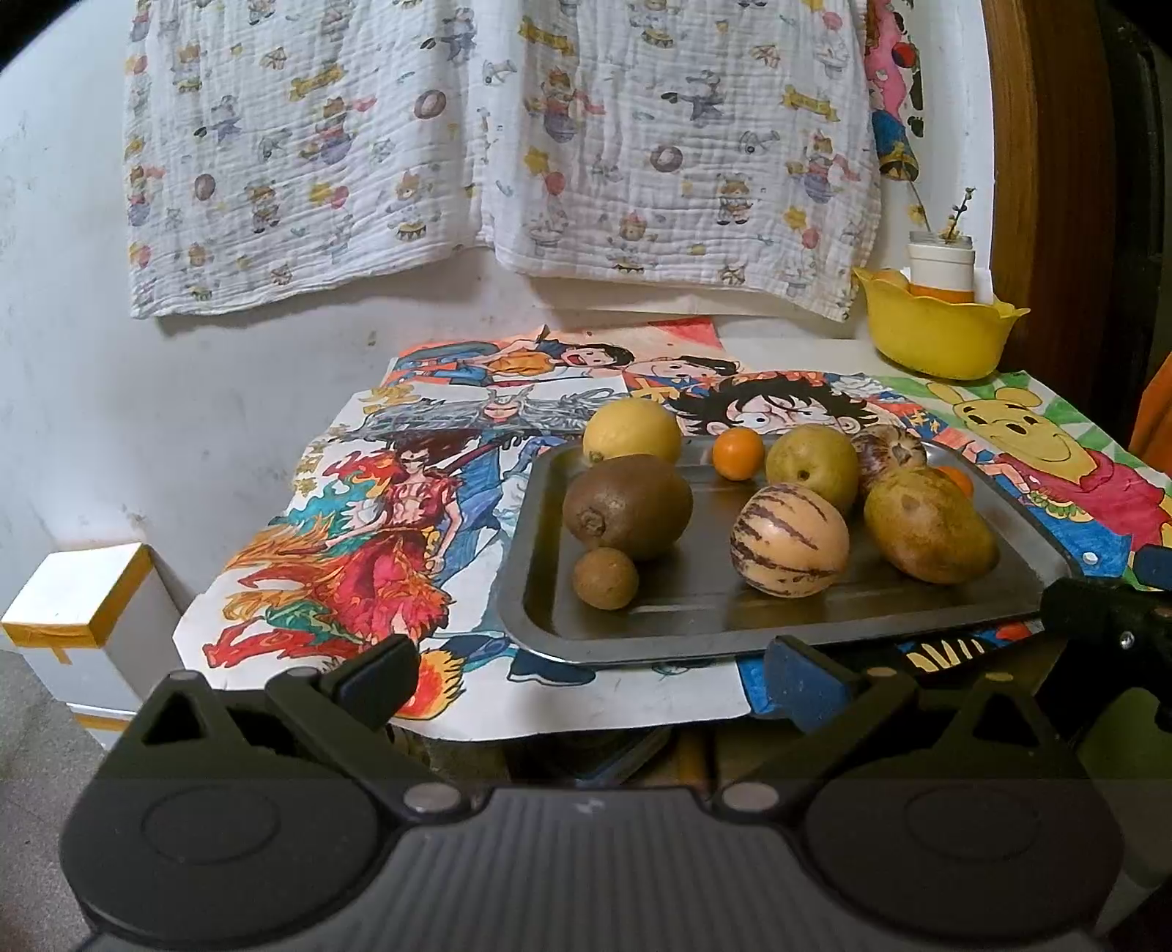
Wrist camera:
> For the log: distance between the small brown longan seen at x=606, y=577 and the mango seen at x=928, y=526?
Roughly 15.0 centimetres
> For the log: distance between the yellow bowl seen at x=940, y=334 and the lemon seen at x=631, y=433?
Roughly 40.4 centimetres
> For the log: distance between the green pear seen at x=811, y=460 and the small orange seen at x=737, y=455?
Roughly 6.8 centimetres
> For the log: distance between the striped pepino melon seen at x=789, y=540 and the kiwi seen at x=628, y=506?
Roughly 7.3 centimetres
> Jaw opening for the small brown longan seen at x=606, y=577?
Roughly 2.8 centimetres
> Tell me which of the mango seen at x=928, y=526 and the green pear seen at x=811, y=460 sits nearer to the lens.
The mango
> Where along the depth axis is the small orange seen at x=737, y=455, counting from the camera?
Roughly 32.5 centimetres
